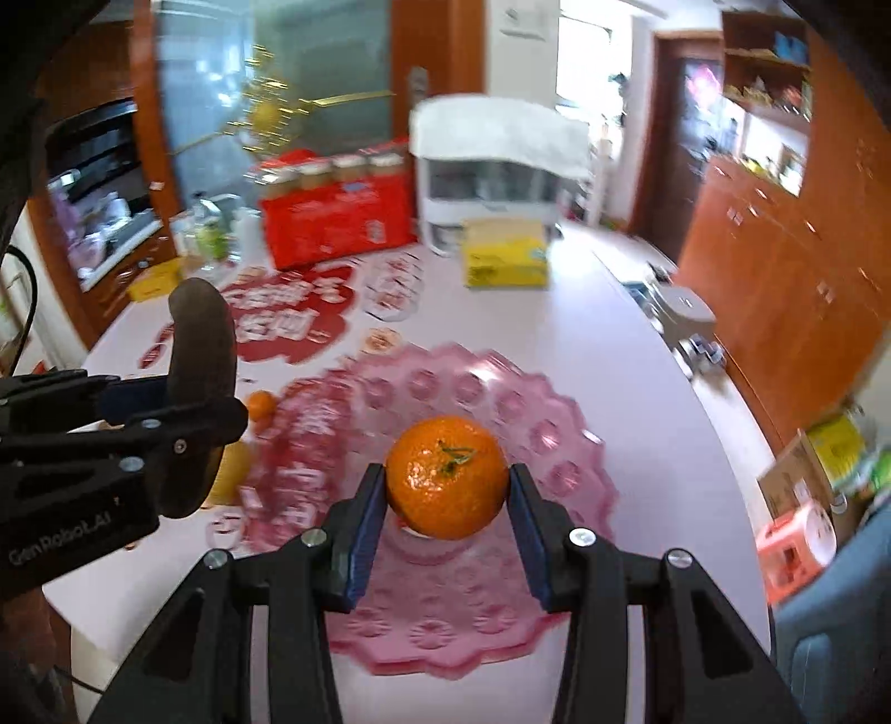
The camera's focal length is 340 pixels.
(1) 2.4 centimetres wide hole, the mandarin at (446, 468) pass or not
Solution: no
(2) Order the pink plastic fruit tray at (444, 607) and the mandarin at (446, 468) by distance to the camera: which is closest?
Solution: the mandarin
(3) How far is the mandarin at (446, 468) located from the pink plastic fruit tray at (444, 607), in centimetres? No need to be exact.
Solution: ~16 centimetres
